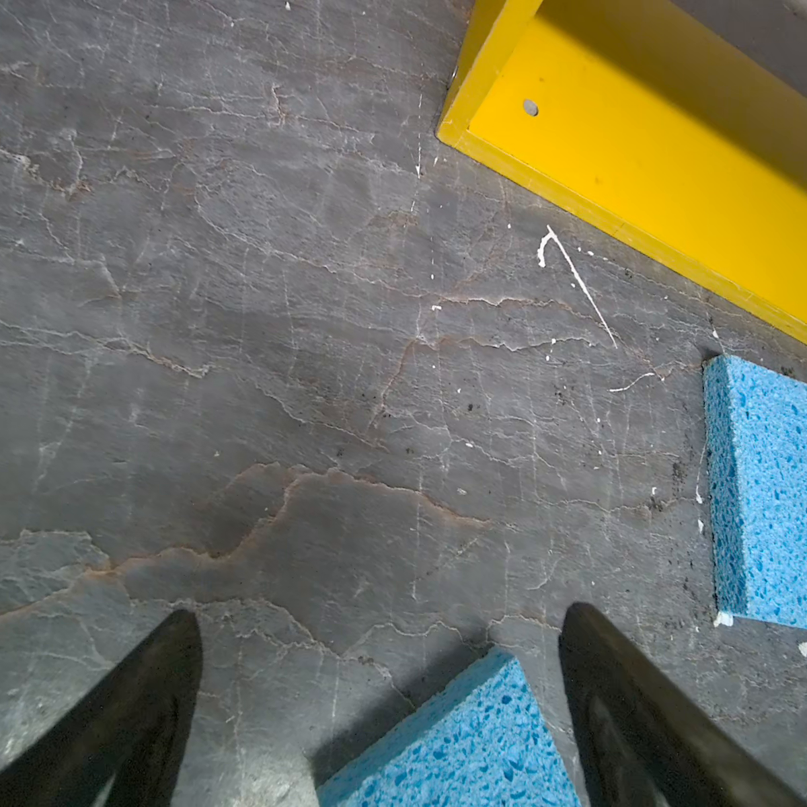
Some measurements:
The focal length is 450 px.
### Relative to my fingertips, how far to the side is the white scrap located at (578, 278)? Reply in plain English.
10.5 cm right, roughly.

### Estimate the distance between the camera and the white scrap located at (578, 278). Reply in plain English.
It's 23.7 cm away.

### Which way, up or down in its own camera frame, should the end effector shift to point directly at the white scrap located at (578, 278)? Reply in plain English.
Up, as the camera sees it.

